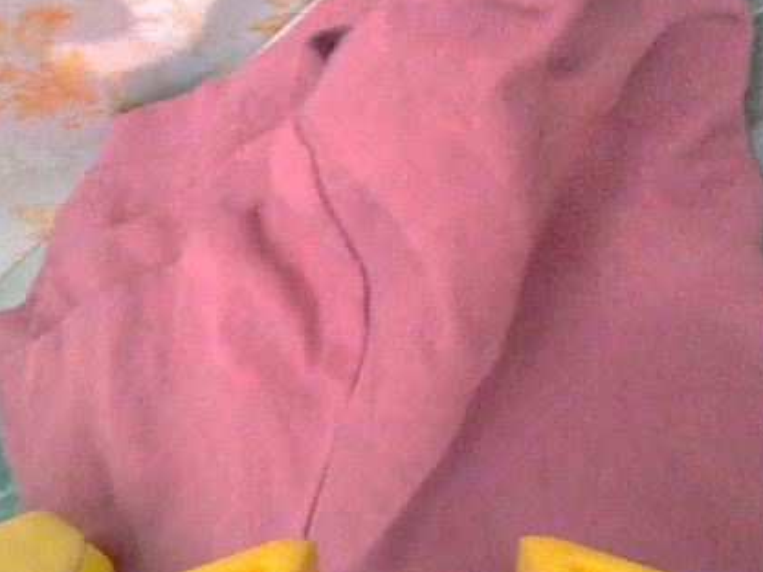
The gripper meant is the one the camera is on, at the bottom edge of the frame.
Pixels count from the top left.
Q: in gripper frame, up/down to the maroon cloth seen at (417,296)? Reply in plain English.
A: The TCP, moving up or down in the tool frame to center on the maroon cloth, needs to go 1.3 cm up.
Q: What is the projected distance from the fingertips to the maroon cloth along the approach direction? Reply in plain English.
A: The gripper's remaining advance to be level with the maroon cloth is 5.6 cm.
